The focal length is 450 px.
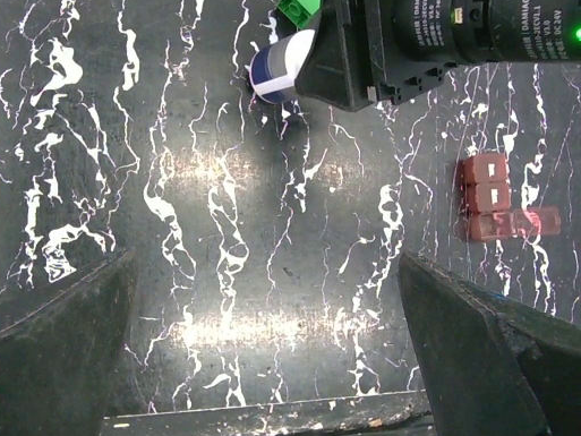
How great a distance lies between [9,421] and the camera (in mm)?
76

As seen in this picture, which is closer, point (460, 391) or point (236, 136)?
point (460, 391)

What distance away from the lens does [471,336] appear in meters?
0.099

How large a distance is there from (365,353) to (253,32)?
0.320m

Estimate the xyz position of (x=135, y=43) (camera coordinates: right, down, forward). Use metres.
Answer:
(-0.134, -0.151, 0.373)

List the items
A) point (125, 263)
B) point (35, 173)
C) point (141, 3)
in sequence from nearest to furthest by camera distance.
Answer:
point (125, 263) → point (35, 173) → point (141, 3)

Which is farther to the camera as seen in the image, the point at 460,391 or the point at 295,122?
the point at 295,122

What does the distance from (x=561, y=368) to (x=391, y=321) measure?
1.251 feet

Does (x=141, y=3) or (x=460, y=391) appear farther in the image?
(x=141, y=3)

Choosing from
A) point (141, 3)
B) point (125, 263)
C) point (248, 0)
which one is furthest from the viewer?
point (248, 0)

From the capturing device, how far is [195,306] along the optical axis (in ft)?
1.264

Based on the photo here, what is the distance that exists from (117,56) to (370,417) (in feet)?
1.339

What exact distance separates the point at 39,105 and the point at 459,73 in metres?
0.404

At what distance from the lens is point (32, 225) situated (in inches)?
13.73

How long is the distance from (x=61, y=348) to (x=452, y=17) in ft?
0.710

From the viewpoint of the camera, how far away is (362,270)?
431 millimetres

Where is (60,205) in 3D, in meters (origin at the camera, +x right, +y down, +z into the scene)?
(-0.188, -0.010, 0.355)

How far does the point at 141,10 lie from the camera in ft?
1.231

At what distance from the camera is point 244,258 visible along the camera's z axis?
1.305ft

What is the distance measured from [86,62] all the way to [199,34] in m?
0.100

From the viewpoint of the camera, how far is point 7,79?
0.344 metres

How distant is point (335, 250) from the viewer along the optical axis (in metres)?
0.423

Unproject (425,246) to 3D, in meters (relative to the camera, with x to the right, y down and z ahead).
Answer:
(0.135, 0.028, 0.451)
